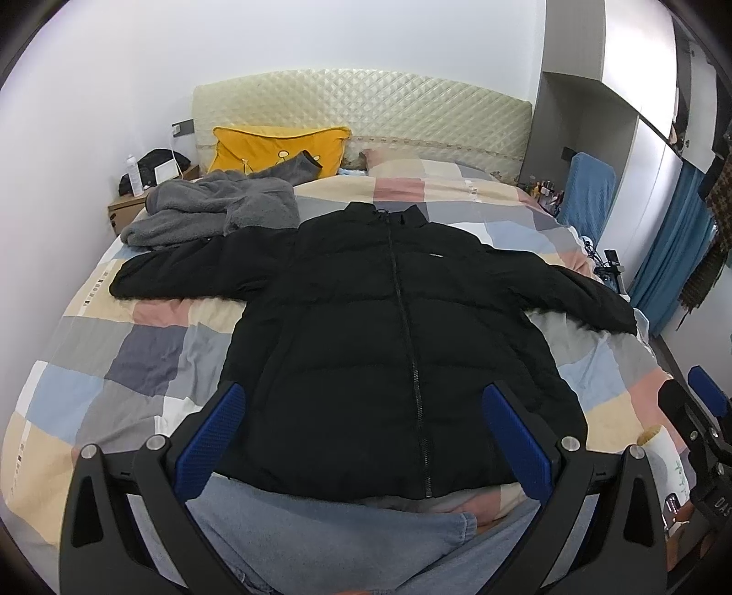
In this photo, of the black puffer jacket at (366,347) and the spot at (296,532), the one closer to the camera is the spot at (296,532).
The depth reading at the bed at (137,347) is 0.425 m.
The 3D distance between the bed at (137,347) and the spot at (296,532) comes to 0.456 m.
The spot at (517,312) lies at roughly 0.520 m from the camera.
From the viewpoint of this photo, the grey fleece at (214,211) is 0.720 m away.
